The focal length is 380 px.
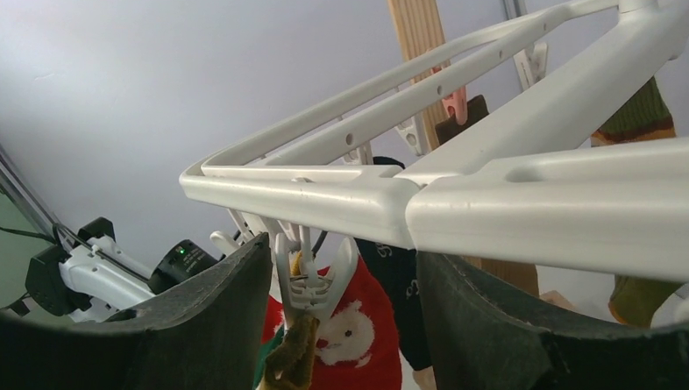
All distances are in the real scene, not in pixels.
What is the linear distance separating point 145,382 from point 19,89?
920 millimetres

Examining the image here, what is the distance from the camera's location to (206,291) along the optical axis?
0.089 m

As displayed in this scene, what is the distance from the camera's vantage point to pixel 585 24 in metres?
0.644

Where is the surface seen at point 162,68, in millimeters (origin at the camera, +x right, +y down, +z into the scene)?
(-347, -241, 723)

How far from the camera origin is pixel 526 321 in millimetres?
67

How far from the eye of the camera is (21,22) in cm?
68.5

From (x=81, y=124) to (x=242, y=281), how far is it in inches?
32.64

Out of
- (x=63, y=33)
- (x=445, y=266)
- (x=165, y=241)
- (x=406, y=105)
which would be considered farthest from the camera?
(x=165, y=241)

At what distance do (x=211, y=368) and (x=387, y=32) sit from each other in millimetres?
734

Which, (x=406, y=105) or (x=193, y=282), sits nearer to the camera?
(x=193, y=282)

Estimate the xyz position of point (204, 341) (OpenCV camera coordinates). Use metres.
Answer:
(-0.028, 0.030, 0.077)

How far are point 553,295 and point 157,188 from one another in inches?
30.46

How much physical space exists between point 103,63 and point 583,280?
95.4 cm

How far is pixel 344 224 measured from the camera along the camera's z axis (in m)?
0.108

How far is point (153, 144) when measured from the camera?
770mm

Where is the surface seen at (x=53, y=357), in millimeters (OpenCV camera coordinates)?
(-32, 18, 42)

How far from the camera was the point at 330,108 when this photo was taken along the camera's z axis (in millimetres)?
266

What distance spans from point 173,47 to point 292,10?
235mm

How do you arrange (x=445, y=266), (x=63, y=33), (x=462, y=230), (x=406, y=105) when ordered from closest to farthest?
(x=462, y=230)
(x=445, y=266)
(x=406, y=105)
(x=63, y=33)

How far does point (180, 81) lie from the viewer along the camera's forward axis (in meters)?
0.732

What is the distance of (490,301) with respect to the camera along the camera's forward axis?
0.082 meters

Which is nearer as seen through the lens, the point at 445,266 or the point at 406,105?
the point at 445,266

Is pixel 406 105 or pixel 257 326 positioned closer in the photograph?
pixel 257 326
